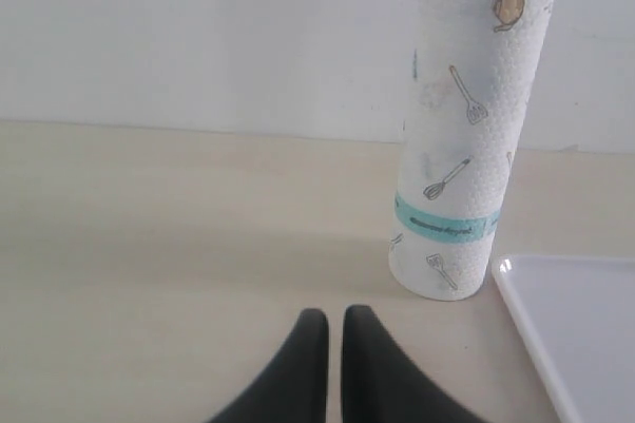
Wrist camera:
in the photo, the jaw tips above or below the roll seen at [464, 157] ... below
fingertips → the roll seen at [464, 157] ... 25.9 cm
